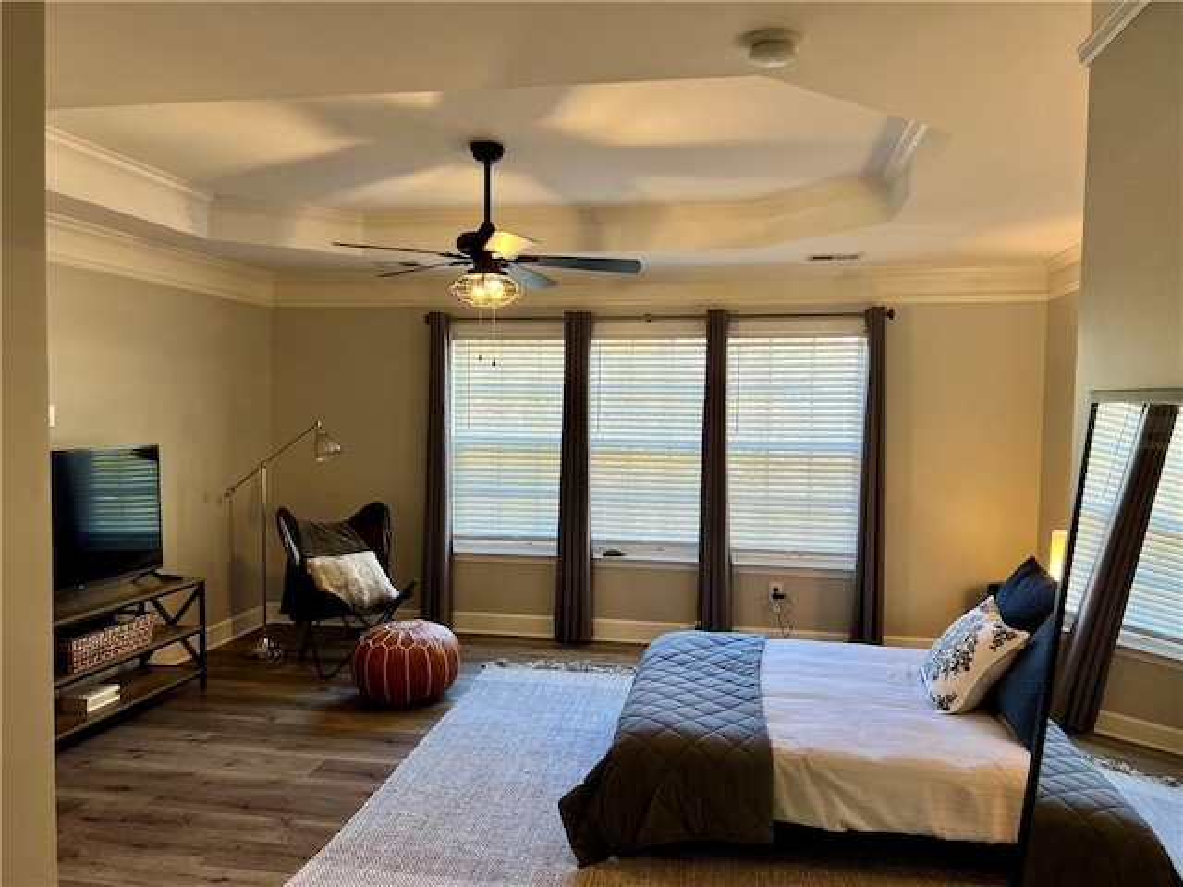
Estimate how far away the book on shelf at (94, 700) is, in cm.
367.8
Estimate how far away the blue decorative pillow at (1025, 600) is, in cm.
303.9
